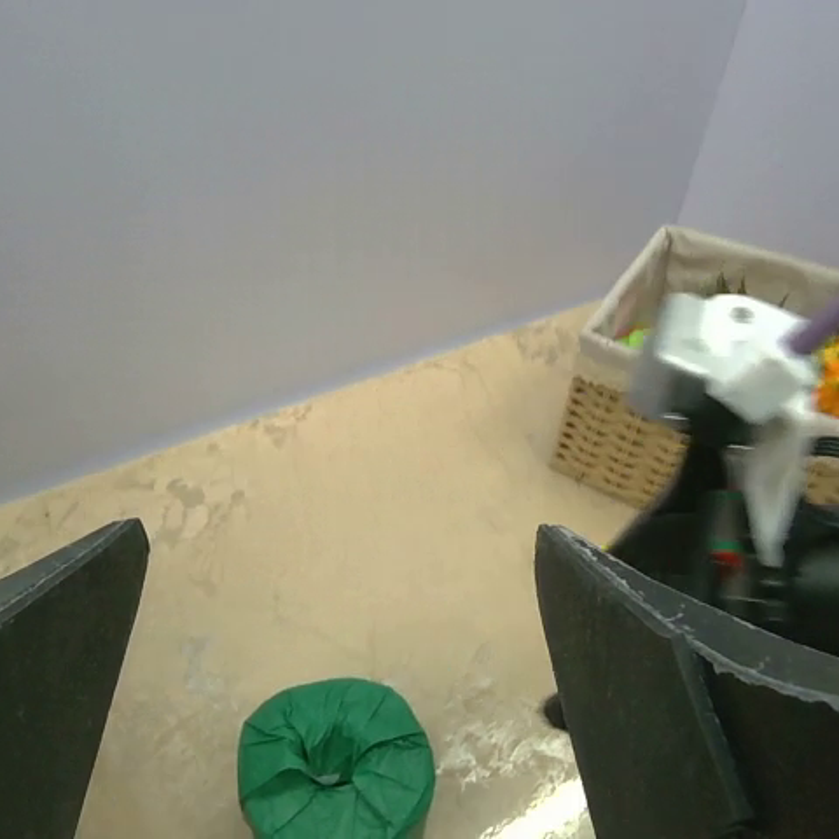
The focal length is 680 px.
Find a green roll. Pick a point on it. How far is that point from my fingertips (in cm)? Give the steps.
Where the fingertips would meet: at (336, 537), depth: about 14.8 cm
Green roll: at (334, 752), depth: about 41.2 cm
Ahead = object depth - fingertip depth = 41.2 - 14.8 = 26.4 cm
Right of the fingertips: about -1.6 cm
Down from the fingertips: about 17.5 cm
Distance = sqrt(ahead^2 + right^2 + down^2) = sqrt(26.4^2 + (-1.6)^2 + 17.5^2) = 31.7 cm
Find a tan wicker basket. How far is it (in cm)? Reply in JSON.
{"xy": [617, 453], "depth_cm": 66.7}
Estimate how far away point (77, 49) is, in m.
0.51
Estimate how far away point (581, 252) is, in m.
0.92
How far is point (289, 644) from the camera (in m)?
0.58
